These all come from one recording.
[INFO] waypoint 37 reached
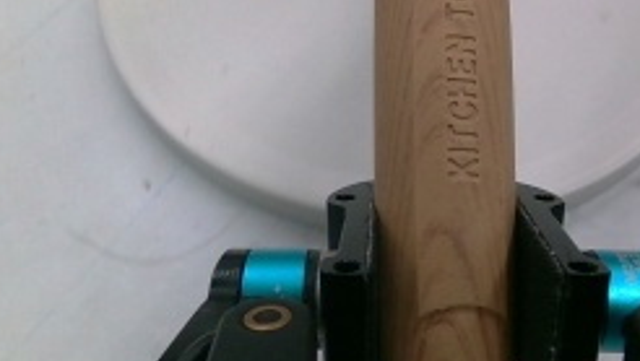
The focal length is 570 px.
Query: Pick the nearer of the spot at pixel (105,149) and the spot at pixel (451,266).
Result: Between the spot at pixel (105,149) and the spot at pixel (451,266), the lens is nearest to the spot at pixel (451,266).
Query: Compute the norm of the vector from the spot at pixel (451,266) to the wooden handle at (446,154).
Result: The estimated distance from the wooden handle at (446,154) to the spot at pixel (451,266) is 1.5 cm.
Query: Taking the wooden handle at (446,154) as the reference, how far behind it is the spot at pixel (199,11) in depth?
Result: The offset in depth of the spot at pixel (199,11) relative to the wooden handle at (446,154) is 10.6 cm.
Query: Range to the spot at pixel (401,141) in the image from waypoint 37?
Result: The distance between the lens and the spot at pixel (401,141) in the image from waypoint 37 is 8.0 cm.
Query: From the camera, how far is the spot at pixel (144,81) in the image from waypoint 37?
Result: The spot at pixel (144,81) in the image from waypoint 37 sits 17.1 cm from the camera.
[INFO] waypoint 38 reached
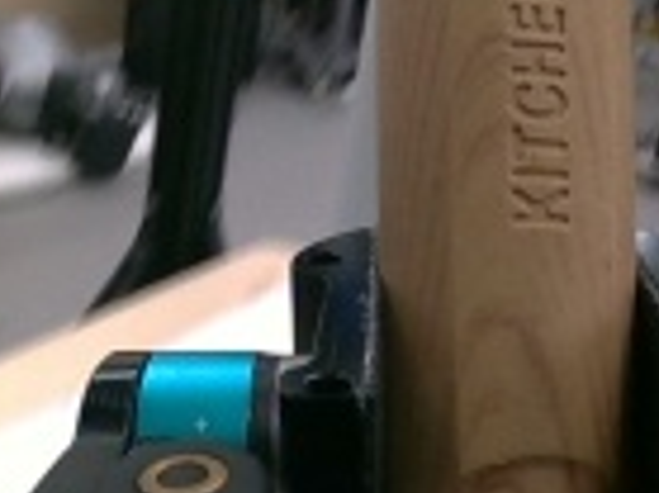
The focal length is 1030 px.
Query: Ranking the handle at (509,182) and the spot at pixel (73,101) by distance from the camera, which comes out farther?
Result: Between the spot at pixel (73,101) and the handle at (509,182), the one that lies farther from the camera is the spot at pixel (73,101).
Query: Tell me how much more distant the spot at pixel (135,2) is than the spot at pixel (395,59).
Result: Seen from the camera, the spot at pixel (135,2) lies further off than the spot at pixel (395,59) by about 300.3 cm.
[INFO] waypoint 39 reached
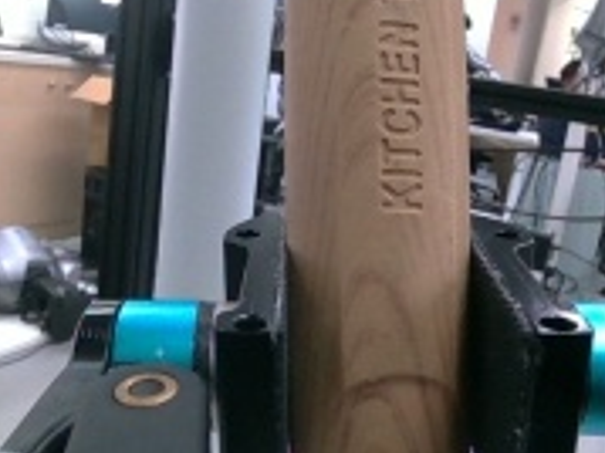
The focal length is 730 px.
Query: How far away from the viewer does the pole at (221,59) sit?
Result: The camera's distance to the pole at (221,59) comes out to 14.3 cm.
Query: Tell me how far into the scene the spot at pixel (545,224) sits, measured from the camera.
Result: In this image, the depth of the spot at pixel (545,224) is roughly 346.5 cm.
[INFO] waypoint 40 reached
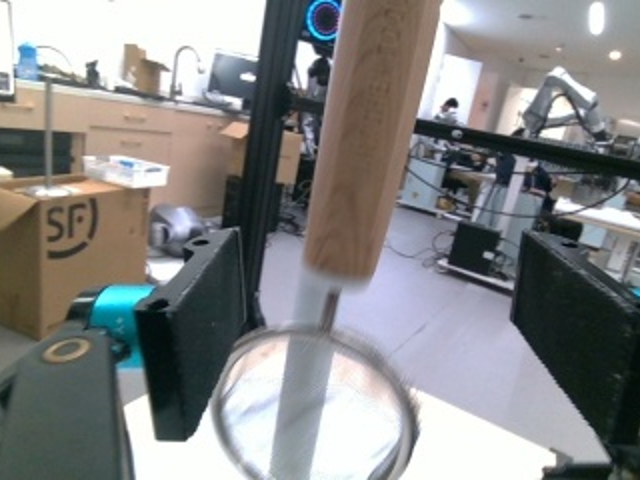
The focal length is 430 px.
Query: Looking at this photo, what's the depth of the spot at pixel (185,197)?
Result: From the lens, the spot at pixel (185,197) is about 301.4 cm away.
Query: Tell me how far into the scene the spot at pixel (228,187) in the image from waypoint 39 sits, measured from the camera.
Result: The camera's distance to the spot at pixel (228,187) in the image from waypoint 39 comes out to 14.9 cm.
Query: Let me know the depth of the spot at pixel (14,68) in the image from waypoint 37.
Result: The depth of the spot at pixel (14,68) in the image from waypoint 37 is 19.5 cm.
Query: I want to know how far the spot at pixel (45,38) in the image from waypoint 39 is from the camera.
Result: The spot at pixel (45,38) in the image from waypoint 39 is at a depth of 338.0 cm.
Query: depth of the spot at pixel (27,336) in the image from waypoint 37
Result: The spot at pixel (27,336) in the image from waypoint 37 sits 15.2 cm from the camera.
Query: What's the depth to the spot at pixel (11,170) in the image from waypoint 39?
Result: The depth of the spot at pixel (11,170) in the image from waypoint 39 is 290.5 cm.
